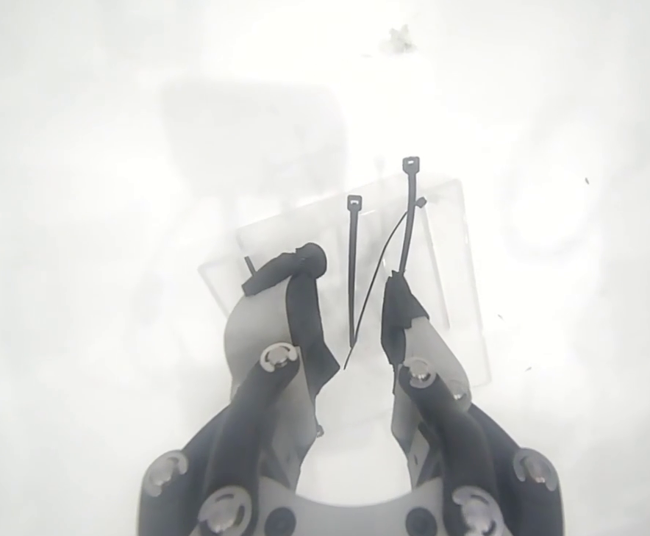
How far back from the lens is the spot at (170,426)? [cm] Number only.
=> 19.6
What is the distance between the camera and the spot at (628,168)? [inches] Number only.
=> 5.7
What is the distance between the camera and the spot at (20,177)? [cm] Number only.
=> 14.7
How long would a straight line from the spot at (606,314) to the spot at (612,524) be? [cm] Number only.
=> 23.5
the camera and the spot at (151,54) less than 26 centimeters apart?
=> yes
